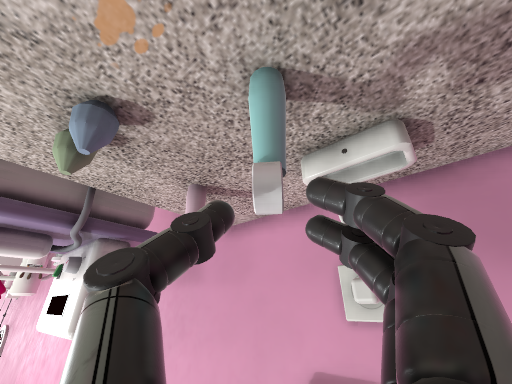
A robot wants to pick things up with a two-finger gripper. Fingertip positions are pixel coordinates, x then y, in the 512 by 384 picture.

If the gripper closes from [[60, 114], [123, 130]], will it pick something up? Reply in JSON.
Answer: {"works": true}

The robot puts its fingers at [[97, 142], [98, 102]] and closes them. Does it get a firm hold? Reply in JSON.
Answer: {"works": true}

